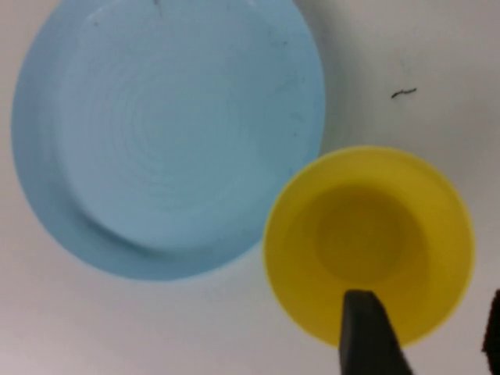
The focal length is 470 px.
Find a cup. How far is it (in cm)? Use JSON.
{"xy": [367, 227], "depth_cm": 26.3}
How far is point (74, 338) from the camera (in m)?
0.301
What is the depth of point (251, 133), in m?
0.283
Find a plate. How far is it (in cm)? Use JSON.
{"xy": [168, 133], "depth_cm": 29.3}
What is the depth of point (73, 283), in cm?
30.3
